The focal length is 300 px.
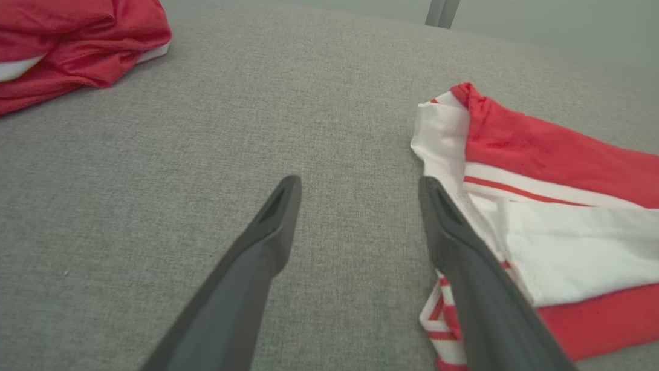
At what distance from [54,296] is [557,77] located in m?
0.450

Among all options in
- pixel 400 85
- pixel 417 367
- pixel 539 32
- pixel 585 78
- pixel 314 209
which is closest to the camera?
pixel 417 367

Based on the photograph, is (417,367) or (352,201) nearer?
(417,367)

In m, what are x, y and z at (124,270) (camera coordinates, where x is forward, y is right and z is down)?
(0.145, -0.097, 0.040)

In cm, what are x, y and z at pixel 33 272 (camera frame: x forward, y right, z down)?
(14.1, -13.8, 4.1)

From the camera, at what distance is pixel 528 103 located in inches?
10.00

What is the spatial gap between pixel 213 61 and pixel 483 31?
70.2 cm

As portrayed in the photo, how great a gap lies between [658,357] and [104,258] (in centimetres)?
28.7

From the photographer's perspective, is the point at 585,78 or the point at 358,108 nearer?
the point at 358,108

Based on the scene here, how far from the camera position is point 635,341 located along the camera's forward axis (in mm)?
142

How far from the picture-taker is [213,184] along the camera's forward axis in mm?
174

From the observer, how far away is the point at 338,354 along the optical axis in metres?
0.134

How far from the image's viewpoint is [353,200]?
6.88 inches

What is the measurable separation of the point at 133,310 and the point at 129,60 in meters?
0.188

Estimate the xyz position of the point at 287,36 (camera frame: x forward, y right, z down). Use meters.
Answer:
(0.301, -0.044, -0.155)

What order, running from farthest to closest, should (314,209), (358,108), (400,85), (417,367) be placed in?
1. (400,85)
2. (358,108)
3. (314,209)
4. (417,367)

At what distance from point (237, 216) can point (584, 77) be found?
1.345 ft

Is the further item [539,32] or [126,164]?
[539,32]

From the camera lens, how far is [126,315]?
0.136 metres

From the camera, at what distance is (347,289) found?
0.148m

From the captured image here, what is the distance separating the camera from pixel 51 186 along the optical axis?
0.544 feet

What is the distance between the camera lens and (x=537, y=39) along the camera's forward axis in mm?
680

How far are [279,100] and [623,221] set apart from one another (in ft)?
0.776
